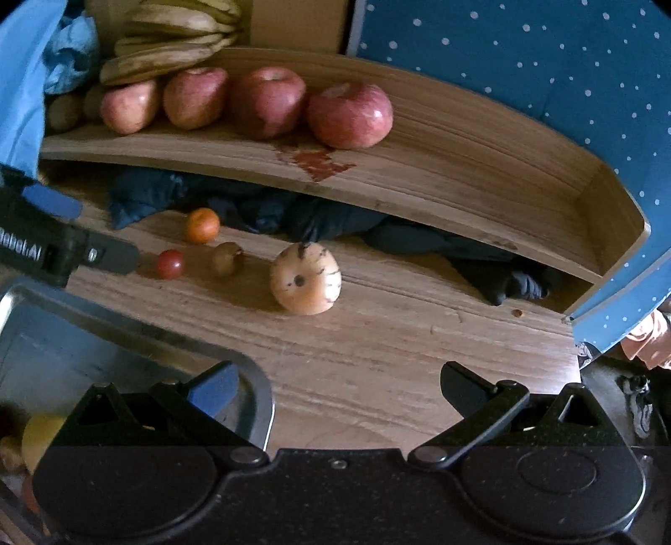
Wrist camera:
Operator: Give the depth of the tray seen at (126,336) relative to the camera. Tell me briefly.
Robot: Maybe 18.3cm.
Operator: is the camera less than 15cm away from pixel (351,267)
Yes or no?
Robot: no
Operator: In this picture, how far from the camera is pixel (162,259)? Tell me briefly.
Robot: About 21.3cm.
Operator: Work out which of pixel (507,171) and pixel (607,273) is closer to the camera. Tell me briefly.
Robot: That's pixel (607,273).
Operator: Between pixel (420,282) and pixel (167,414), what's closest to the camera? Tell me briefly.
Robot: Pixel (167,414) is the nearer one.
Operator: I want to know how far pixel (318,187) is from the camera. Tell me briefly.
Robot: I'd estimate 21.5cm.
